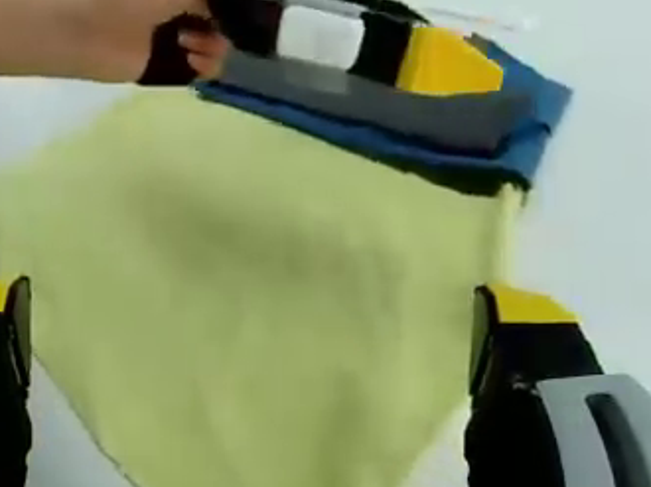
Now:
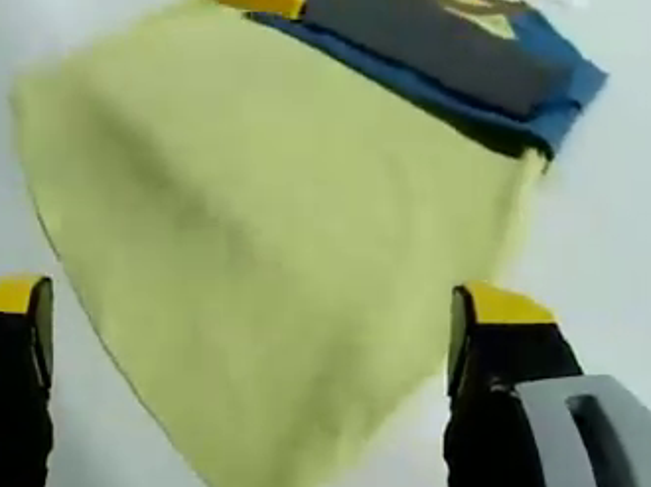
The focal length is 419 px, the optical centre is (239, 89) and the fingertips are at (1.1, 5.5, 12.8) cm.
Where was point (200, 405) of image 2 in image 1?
[205, 486]
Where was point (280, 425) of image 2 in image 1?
out of view
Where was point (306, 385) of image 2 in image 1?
[312, 451]
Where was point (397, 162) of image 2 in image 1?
[370, 219]
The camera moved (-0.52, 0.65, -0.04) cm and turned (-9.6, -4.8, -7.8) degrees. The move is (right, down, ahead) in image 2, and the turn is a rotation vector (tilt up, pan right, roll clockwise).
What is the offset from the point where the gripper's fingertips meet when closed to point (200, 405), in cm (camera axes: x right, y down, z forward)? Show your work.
Match in image 1: (205, 486)
Lens distortion: too large to triangulate
Depth by eye: about 13.7 cm
Right of the camera: about -1.6 cm
Down from the camera: about 13.1 cm
Offset = (right, down, depth) - fingertips = (-1.6, 13.1, 13.7) - (1.1, 5.5, 12.8) = (-2.7, 7.6, 0.9) cm
Between the fingers? no
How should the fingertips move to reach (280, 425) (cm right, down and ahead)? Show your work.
Match in image 1: out of view, so can't triangulate
Depth by eye: about 12.6 cm
Right of the camera: about 1.6 cm
Down from the camera: about 13.3 cm
Offset = (right, down, depth) - fingertips = (1.6, 13.3, 12.6) - (1.1, 5.5, 12.8) = (0.5, 7.8, -0.2) cm
Between the fingers? no
